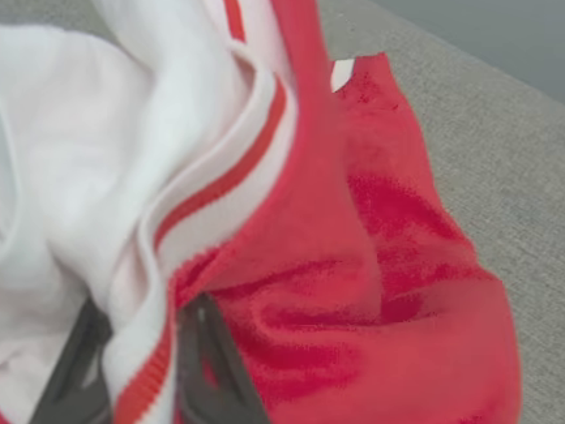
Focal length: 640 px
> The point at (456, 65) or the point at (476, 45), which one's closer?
The point at (456, 65)
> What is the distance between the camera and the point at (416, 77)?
32.6cm
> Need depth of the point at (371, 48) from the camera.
33.2cm
